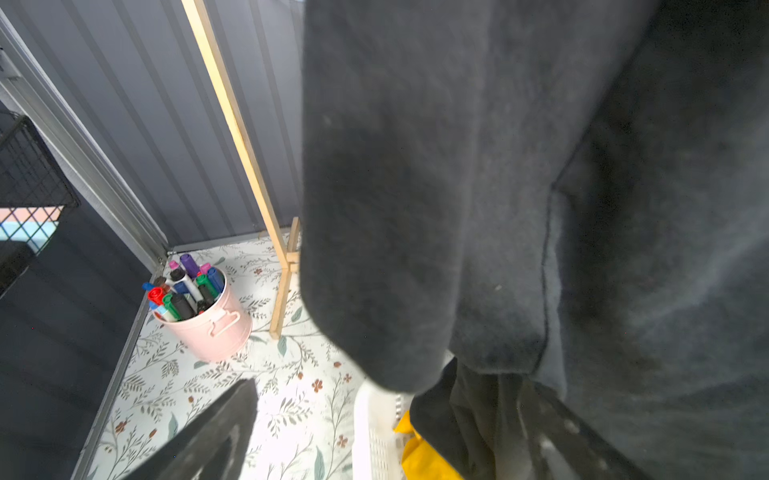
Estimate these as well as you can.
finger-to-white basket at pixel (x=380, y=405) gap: 255 mm
